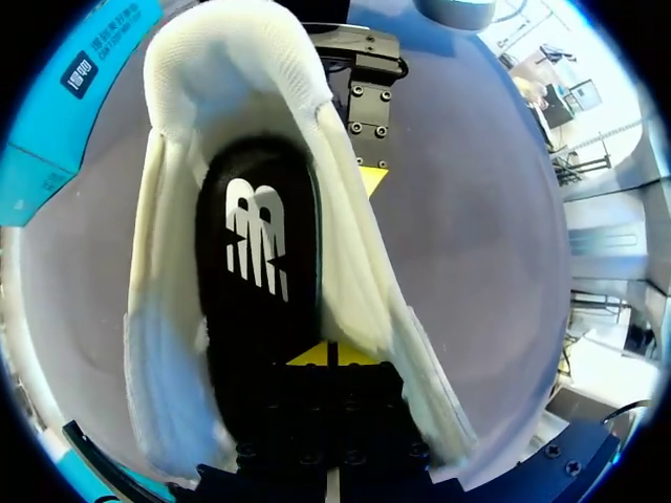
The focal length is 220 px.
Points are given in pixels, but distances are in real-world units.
As the crow flies, the spot at pixel (446, 107) to the spot at pixel (427, 133) is 5 centimeters.
The distance separating the spot at pixel (506, 377) and the spot at pixel (468, 173) is roughly 23 centimeters.
The spot at pixel (450, 287) lies at a distance from the spot at pixel (424, 85) of about 20 centimeters.
